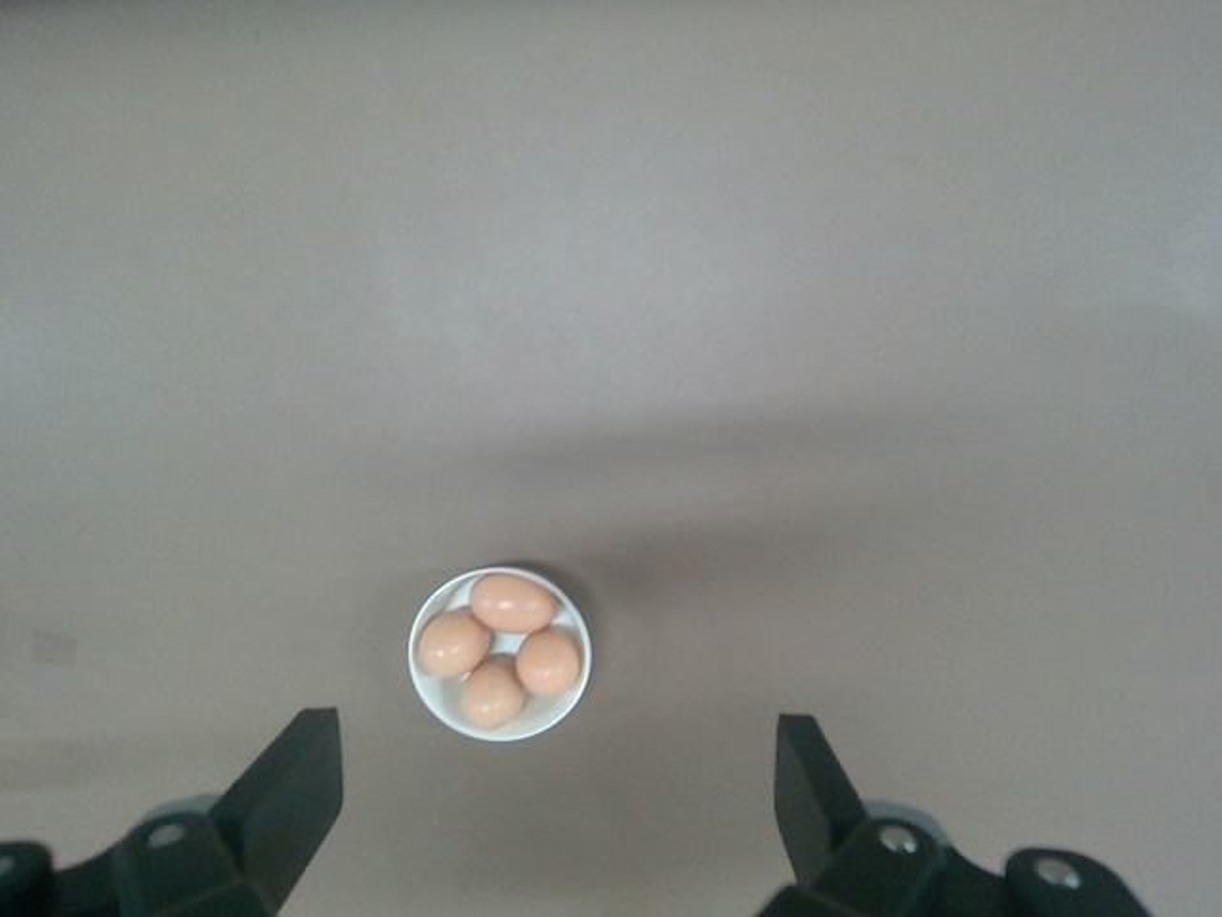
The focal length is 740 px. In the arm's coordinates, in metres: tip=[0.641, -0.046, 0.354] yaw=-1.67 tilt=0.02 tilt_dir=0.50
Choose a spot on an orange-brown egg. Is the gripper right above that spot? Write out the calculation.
Orange-brown egg: pixel (548, 658)
Spot straight below the gripper: (600, 495)
Gap right in the picture ≈ -0.034 m
Gap up in the picture ≈ -0.102 m
Picture right, in the arm's axes = (cos(yaw), sin(yaw)) = (cos(-1.67), sin(-1.67)) = (-0.099, -0.995)
Picture up, in the arm's axes = (-sin(yaw), cos(yaw)) = (0.995, -0.099)
Move = gap right × picture right + gap up × picture up = -0.034 × (-0.099, -0.995) + (-0.102) × (0.995, -0.099) = (-0.098, 0.044) m
Target = tip + move = (0.641, -0.046) + (-0.098, 0.044) = (0.543, -0.002) m
Distance to move = √((-0.098)² + 0.044²) = 0.107 m
Lined up (within 0.02 m)? 0.107 ≥ 0.02, so no
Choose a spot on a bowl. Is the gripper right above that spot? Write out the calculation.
Bowl: pixel (541, 715)
Spot straight below the gripper: (600, 495)
Gap right in the picture ≈ -0.041 m
Gap up in the picture ≈ -0.143 m
Picture right, in the arm's axes = (cos(yaw), sin(yaw)) = (cos(-1.67), sin(-1.67)) = (-0.099, -0.995)
Picture up, in the arm's axes = (-sin(yaw), cos(yaw)) = (0.995, -0.099)
Move = gap right × picture right + gap up × picture up = -0.041 × (-0.099, -0.995) + (-0.143) × (0.995, -0.099) = (-0.138, 0.055) m
Target = tip + move = (0.641, -0.046) + (-0.138, 0.055) = (0.503, 0.009) m
Distance to move = √((-0.138)² + 0.055²) = 0.149 m
Lined up (within 0.02 m)? 0.149 ≥ 0.02, so no
